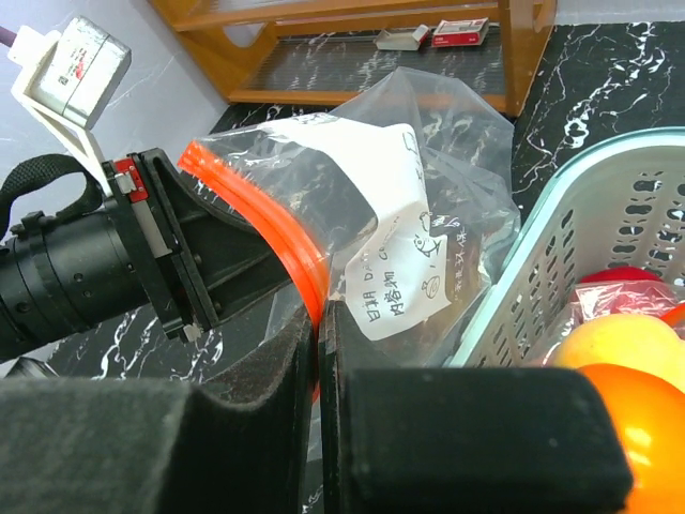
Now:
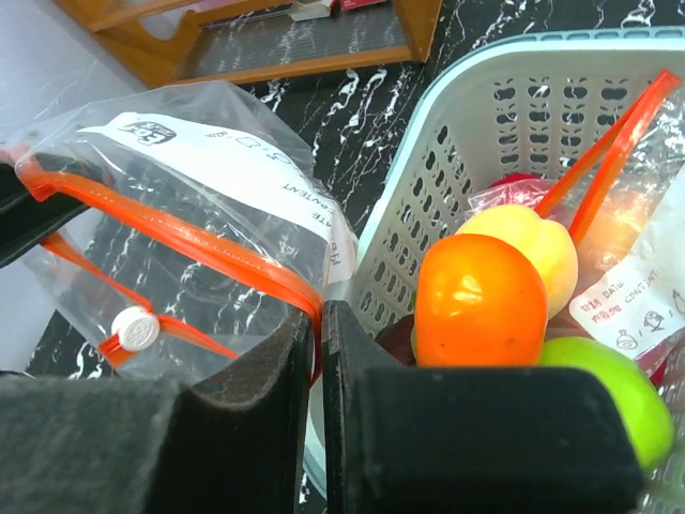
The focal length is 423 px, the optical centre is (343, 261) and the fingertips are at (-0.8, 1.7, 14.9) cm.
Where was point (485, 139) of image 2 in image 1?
[605, 226]
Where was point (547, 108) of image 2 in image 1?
out of view
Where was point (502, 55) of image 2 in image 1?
[661, 146]
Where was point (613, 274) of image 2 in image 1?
out of view
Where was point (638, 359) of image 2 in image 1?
out of view
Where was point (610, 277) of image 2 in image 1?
out of view
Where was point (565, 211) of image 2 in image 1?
out of view
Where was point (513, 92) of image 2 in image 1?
[657, 185]
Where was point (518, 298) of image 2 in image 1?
out of view
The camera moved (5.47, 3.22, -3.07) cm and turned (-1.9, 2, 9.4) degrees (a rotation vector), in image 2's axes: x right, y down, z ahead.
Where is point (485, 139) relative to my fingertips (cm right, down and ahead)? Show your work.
In image 1: (605, 226)
Lens distortion: small
With the camera's turn undone = (605, 226) rotated by (1.9, -2, -9.4) degrees = (576, 172)
Disparity in x = 576 - 485 = 91 px
Pixels from centre = 576 - 343 = 233 px
Depth = (focal length × move right - pixels from centre × move ahead) / disparity = (423 × 5.47 - 233 × (-3.07)) / 91 = (2313.81 - (-715.31)) / 91 = 3029.12 / 91 = 33.3 cm
Right of the camera = (x - centre x) × depth / focal length = (485 - 343) × 33.3 / 423 = 11.2 cm
Down from the camera = (y - centre y) × depth / focal length = (139 - 261) × 33.3 / 423 = -9.6 cm
From the fingertips = (right, down, depth) - fingertips = (11.2, -9.6, 33.3) - (-0.8, 1.7, 14.9) = (12.0, -11.3, 18.4) cm
Between the fingers? no
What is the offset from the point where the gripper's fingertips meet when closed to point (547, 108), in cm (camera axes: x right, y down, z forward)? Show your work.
In image 1: out of view, so can't triangulate
Depth by eye ≈ 29.1 cm
Right of the camera ≈ 14.2 cm
Down from the camera ≈ -10.6 cm
From the fingertips = (right, down, depth) - fingertips = (14.2, -10.6, 29.1) - (-0.8, 1.7, 14.9) = (15.0, -12.3, 14.2) cm
Between the fingers? no
